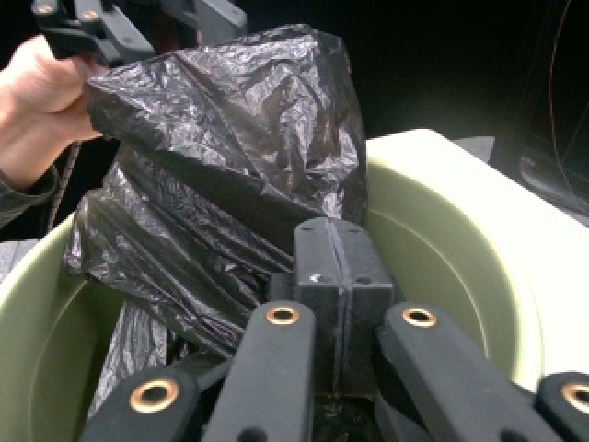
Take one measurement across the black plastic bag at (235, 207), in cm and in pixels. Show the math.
Real size ≈ 13.0 cm
Endpoints: (68, 246), (366, 177)
Size in the image = √((366 - 68)² + (246 - 177)²) = 306 px
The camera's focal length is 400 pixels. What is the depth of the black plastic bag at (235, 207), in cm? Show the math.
Depth = focal length × real size / size in the image = 400 × 13.0 / 306 = 17.0 cm
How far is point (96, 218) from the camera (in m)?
0.166
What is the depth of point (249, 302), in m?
0.150
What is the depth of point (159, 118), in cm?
14.4
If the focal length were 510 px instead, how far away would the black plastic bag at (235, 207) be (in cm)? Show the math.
Depth = focal length × real size / size in the image = 510 × 13.0 / 306 = 21.7 cm
